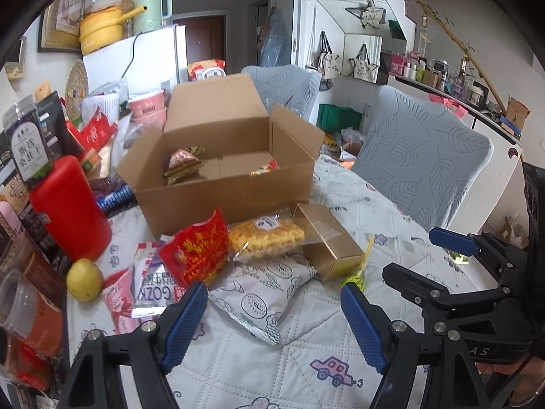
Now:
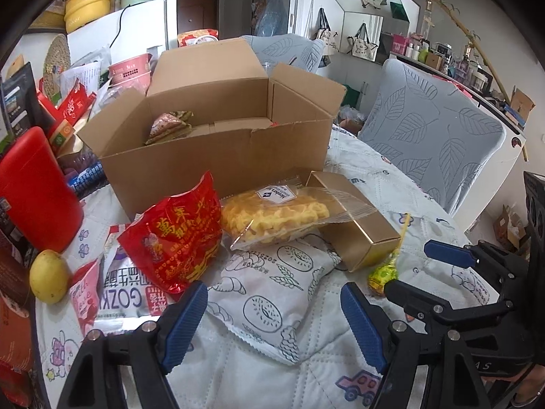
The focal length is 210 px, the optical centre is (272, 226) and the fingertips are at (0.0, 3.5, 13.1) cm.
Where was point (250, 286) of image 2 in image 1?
[246, 287]
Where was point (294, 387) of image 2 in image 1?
[277, 365]
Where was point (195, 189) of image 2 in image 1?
[210, 220]
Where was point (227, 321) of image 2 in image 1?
[230, 312]
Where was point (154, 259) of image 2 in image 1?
[181, 267]
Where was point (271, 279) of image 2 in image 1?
[261, 282]
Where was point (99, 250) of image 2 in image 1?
[129, 262]
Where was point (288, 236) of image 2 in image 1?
[272, 253]
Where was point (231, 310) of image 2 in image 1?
[233, 303]
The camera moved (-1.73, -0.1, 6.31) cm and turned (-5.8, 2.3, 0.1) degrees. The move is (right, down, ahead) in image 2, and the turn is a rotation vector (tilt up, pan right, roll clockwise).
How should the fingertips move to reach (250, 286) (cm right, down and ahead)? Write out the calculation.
Same point in image 1: (246, 287)
Lens distortion: small
With the camera's turn undone = (246, 287) rotated by (5.8, -2.3, -0.1) degrees = (238, 265)
Parallax in y = 265 − 286 = -21 px
Pixels from centre = 265 − 226 = 39 px
Depth = (focal length × move down − pixels from centre × move ahead) / parallax = (210 × (-0.1) − 39 × 6.31) / (-21) = (-21 − 246.09) / (-21) = -267.09 / (-21) = 12.7 cm
Right of the camera = (x − centre x) × depth / focal length = (250 − 272) × 12.7 / 210 = -1.3 cm
Down from the camera = (y − centre y) × depth / focal length = (286 − 226) × 12.7 / 210 = 3.6 cm
From the fingertips = (right, down, depth) − fingertips = (-1.3, 3.6, 12.7) − (0.0, 3.5, 13.1) = (-1.3, 0.1, -0.4) cm
Is that point where the fingertips would close? yes
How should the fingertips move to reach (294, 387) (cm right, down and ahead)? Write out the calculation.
Same point in image 1: (277, 365)
Lens distortion: too large to triangulate
Estimated depth ≈ 11.5 cm
Right of the camera ≈ 1.6 cm
Down from the camera ≈ 11.3 cm
From the fingertips = (right, down, depth) − fingertips = (1.6, 11.3, 11.5) − (0.0, 3.5, 13.1) = (1.6, 7.8, -1.6) cm
Is that point where the fingertips would close? no
